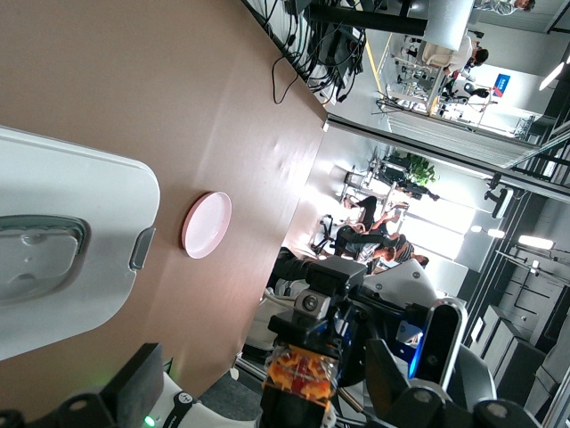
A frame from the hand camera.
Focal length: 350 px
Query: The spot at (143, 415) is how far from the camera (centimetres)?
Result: 13.1
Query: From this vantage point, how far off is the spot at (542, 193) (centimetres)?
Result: 126.4
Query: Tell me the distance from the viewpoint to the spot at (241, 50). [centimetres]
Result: 78.3
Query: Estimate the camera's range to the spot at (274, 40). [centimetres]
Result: 89.5
